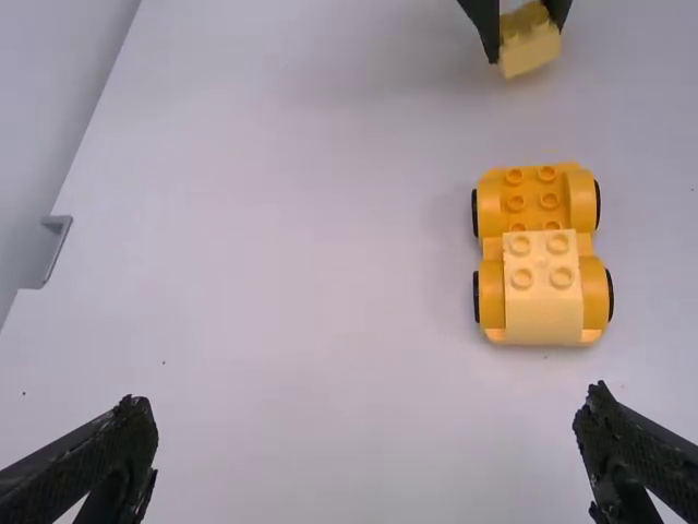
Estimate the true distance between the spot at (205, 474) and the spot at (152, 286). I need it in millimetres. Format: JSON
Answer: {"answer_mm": 135}
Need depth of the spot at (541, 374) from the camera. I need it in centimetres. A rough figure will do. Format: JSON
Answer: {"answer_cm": 21}
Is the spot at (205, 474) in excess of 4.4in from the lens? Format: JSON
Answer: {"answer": true}
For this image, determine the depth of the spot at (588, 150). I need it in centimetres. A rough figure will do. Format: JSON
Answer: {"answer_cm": 24}
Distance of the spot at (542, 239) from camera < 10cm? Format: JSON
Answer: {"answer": false}
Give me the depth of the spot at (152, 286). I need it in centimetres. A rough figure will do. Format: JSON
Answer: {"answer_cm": 30}
